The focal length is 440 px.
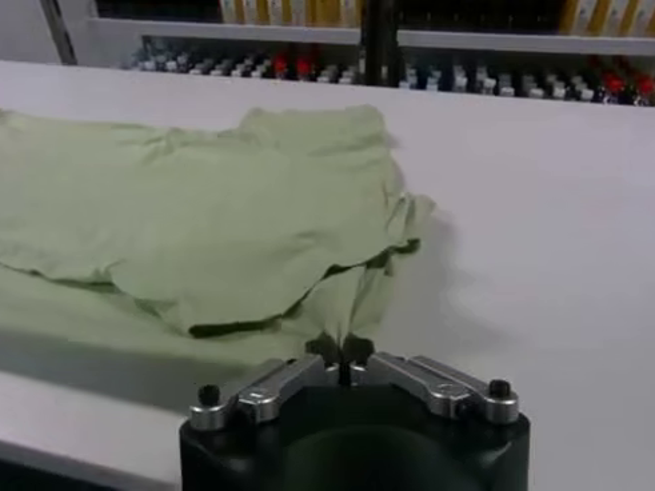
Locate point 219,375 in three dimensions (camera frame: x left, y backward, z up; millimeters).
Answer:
(65, -266, -79)

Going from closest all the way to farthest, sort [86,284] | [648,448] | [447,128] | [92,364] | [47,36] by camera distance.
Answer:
[648,448] → [92,364] → [86,284] → [447,128] → [47,36]

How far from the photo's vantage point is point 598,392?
25.5 centimetres

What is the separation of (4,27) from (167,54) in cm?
124.3

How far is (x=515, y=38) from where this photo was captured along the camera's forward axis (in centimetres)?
117.1

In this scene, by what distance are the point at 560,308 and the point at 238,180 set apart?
1.005 ft

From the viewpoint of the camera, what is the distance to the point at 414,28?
121.4cm

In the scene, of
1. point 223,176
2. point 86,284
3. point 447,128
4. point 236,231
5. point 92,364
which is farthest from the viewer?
point 447,128

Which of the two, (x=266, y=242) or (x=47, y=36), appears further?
(x=47, y=36)

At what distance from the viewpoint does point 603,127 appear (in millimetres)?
543

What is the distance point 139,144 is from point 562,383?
473 millimetres

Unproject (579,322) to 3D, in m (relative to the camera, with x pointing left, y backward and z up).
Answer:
(-0.171, -0.298, -0.052)

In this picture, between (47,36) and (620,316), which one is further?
(47,36)

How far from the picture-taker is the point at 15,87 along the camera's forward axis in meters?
0.670

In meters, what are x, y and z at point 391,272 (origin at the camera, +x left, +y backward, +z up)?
(-0.049, -0.339, -0.021)

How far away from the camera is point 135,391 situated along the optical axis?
0.846 feet

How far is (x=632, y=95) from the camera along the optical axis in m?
1.232

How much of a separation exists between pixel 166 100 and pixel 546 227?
516 mm

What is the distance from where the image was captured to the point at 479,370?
26.8cm

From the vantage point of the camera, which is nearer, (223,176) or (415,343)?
(415,343)

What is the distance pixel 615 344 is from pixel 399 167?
25.9cm

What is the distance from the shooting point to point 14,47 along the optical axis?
220.8 cm

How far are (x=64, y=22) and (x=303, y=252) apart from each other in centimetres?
145.1
